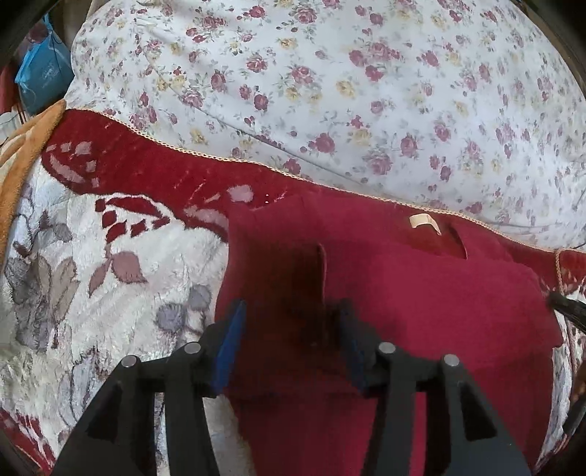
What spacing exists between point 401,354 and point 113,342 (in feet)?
0.628

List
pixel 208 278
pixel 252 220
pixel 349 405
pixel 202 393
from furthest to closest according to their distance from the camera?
pixel 252 220
pixel 208 278
pixel 349 405
pixel 202 393

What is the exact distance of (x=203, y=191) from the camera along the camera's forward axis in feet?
0.782

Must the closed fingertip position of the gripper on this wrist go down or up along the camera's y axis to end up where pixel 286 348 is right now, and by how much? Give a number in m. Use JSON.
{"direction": "down", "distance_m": 0.026}

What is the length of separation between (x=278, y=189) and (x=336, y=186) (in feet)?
0.268

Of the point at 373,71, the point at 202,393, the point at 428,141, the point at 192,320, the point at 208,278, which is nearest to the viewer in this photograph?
the point at 202,393

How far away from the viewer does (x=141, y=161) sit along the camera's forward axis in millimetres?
244

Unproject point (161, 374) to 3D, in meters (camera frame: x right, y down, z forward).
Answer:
(-0.047, 0.048, 0.063)

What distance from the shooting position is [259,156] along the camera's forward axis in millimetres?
281

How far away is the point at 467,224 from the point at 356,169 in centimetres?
18.5

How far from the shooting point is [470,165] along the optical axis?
235mm

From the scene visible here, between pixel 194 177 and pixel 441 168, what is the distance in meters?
0.330

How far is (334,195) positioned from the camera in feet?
0.779

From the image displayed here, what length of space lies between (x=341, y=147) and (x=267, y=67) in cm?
14.6

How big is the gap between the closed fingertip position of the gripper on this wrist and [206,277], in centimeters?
7.4

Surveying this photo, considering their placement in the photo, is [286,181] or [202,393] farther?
[286,181]

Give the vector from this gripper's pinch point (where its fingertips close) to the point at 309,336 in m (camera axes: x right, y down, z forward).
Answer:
(0.012, 0.020, -0.003)

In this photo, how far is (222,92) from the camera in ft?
0.773

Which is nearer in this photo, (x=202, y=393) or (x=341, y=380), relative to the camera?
(x=202, y=393)

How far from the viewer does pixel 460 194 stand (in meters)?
0.260

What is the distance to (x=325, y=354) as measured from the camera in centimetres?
12.1

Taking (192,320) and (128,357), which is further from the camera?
(192,320)

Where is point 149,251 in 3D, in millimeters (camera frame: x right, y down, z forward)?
(-134, 5, 184)

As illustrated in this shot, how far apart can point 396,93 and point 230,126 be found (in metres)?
0.221

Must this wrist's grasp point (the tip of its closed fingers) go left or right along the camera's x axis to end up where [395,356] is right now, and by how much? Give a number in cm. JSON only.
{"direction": "right", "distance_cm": 3.9}

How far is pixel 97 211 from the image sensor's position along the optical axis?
200mm

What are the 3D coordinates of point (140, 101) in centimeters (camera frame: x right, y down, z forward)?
(-23.6, -22.7, 24.1)
